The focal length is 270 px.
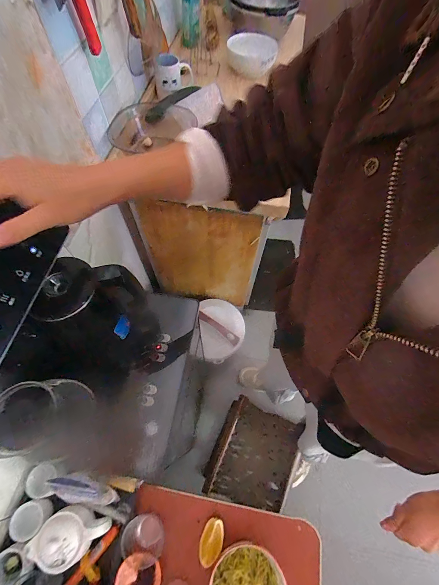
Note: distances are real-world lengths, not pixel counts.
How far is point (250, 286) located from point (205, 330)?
250 mm

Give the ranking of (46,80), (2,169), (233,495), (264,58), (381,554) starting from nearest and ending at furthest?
(2,169)
(46,80)
(233,495)
(264,58)
(381,554)

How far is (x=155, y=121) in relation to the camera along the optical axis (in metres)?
0.790

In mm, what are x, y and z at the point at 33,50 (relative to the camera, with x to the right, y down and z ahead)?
(-305, -396, 440)

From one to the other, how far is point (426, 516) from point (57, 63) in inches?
37.70

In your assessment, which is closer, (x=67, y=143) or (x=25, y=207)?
(x=25, y=207)

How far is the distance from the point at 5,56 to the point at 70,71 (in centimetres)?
16.1

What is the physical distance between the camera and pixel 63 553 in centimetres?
51.4

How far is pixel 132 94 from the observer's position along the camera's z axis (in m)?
0.772

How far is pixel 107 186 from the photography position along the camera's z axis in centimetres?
27.2

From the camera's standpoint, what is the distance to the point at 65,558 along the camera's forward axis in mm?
513

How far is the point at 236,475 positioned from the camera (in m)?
0.797

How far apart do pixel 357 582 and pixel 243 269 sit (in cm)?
133.2

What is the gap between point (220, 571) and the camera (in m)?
0.523

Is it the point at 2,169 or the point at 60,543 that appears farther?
the point at 60,543

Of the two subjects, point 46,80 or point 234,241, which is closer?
point 46,80

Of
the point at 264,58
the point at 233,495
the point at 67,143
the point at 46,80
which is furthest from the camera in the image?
the point at 264,58

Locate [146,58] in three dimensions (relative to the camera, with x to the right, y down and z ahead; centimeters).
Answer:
(-20.1, -64.6, 74.1)

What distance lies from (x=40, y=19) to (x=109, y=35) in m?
0.226

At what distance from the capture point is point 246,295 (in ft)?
3.734

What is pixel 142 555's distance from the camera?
21.89 inches

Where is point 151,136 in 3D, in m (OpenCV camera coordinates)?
(-0.193, -0.443, 0.761)

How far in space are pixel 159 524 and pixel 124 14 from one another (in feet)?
3.878
